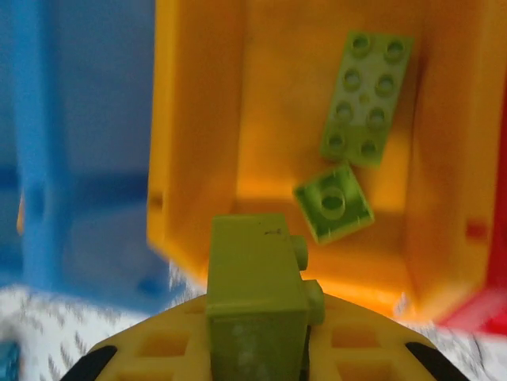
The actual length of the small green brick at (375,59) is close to 6.3 centimeters.
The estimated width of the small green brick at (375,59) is 3.0 centimeters.
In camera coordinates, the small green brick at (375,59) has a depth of 15.0 centimeters.
